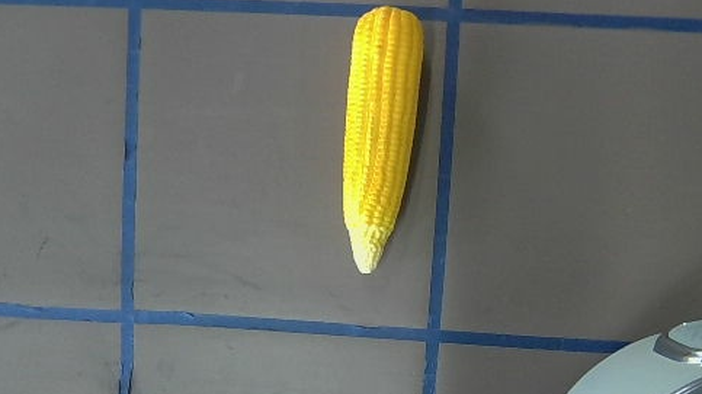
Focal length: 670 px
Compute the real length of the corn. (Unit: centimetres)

Approx. 18.4 cm

